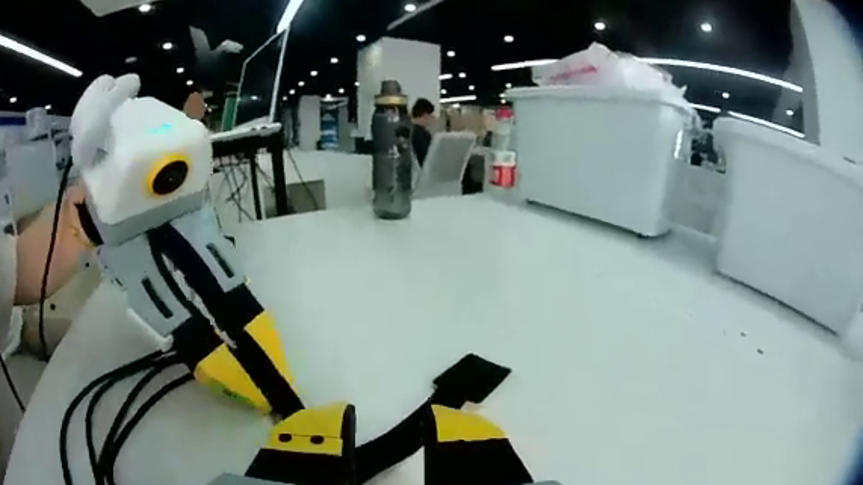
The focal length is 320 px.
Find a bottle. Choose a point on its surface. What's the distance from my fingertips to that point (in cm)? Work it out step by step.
Where the fingertips would meet: at (423, 383), depth ≈ 12.8 cm
Bottle: at (390, 117), depth ≈ 51.1 cm
Forward = object depth - fingertip depth = 51.1 - 12.8 = 38.3 cm
Right of the fingertips ≈ -2.1 cm
Down from the fingertips ≈ -28.6 cm
Straight-line distance = sqrt(forward^2 + right^2 + down^2) = sqrt(38.3^2 + (-2.1)^2 + (-28.6)^2) = 47.8 cm
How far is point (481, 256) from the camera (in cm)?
39.8
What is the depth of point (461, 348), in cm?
22.2
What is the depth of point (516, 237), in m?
0.472
